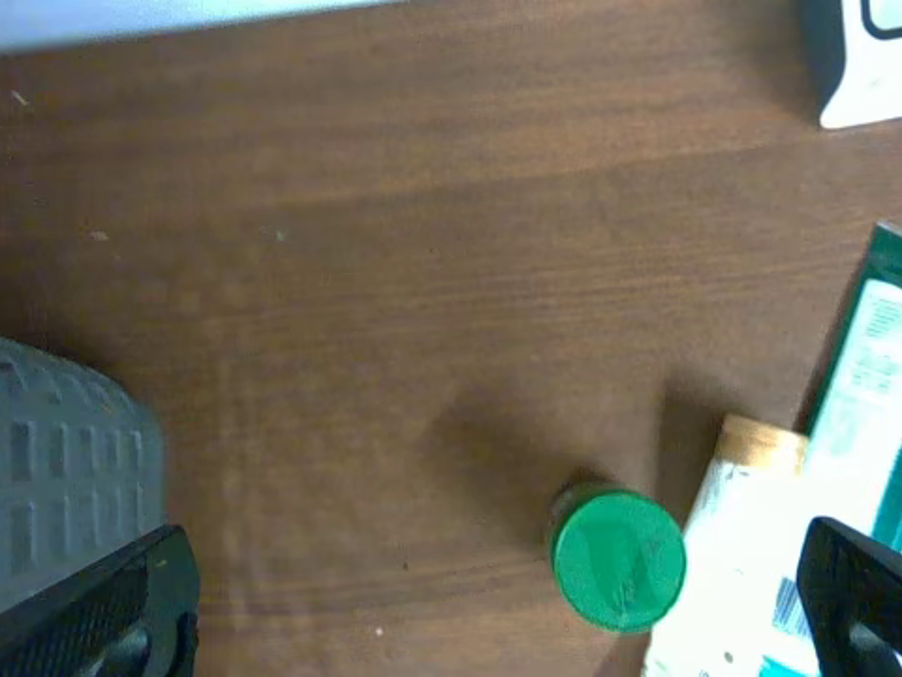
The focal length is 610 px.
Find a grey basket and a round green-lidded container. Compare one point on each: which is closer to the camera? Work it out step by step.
Grey basket: pixel (31, 440), depth ~ 25.7 cm
Round green-lidded container: pixel (619, 561), depth ~ 30.0 cm
Compare the depths: 25.7 < 30.0
Closer to the camera: grey basket
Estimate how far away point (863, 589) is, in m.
0.079
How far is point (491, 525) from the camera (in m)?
0.383
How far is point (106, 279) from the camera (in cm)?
41.4
